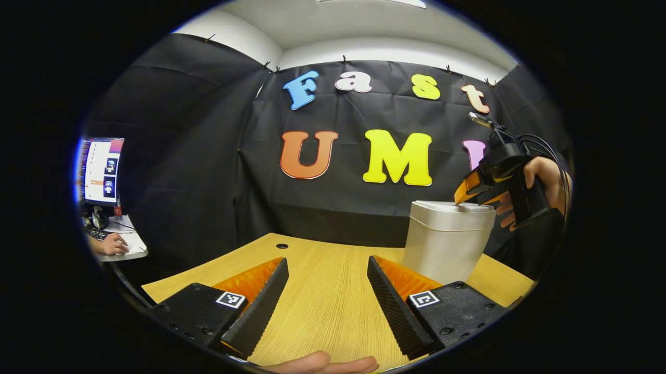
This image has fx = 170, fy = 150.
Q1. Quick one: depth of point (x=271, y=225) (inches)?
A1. 31 inches

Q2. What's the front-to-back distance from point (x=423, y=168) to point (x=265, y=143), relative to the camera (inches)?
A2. 5 inches

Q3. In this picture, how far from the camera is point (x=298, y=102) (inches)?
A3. 31 inches

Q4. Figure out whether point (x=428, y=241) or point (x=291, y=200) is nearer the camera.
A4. point (x=428, y=241)

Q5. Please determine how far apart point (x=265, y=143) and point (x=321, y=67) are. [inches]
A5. 27 inches

